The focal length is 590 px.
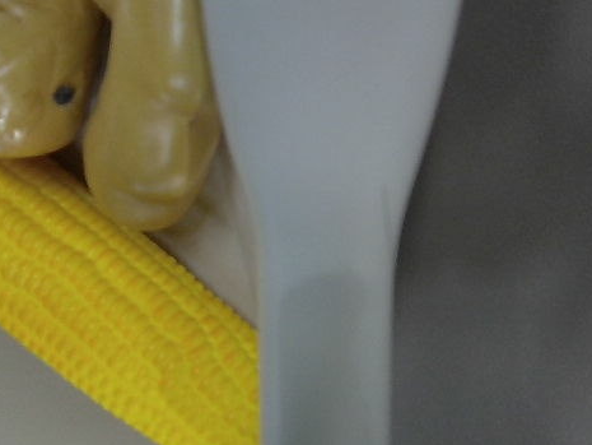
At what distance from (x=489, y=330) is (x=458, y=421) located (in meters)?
0.041

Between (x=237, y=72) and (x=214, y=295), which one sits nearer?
(x=237, y=72)

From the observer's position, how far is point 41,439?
20.3 centimetres

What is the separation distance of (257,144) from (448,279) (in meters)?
0.115

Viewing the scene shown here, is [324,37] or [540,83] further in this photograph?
[540,83]

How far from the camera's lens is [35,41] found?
145 millimetres

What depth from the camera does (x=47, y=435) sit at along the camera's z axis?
204 mm

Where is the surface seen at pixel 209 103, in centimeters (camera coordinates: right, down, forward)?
(-2.0, -2.7, 13.3)

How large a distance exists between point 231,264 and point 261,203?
0.083 meters

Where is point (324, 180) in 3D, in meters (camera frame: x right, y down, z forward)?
(0.005, -0.008, 0.106)

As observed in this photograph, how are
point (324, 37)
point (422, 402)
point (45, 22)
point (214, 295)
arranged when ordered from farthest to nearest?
point (422, 402)
point (214, 295)
point (45, 22)
point (324, 37)

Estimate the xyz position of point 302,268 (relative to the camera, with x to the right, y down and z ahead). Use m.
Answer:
(0.001, 0.008, 0.103)

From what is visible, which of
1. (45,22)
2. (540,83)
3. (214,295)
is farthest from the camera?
(214,295)

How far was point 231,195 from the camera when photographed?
17.5cm

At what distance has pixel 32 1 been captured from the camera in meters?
0.143

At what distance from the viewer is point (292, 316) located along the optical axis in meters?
0.102

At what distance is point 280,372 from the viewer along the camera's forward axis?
0.102 m

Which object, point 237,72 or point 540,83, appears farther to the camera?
point 540,83

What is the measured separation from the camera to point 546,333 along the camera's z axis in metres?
0.192

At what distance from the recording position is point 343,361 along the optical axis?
0.334 feet

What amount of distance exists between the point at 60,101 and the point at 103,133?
0.082 ft

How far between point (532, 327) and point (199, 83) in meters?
0.133

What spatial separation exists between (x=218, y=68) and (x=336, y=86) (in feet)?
0.074
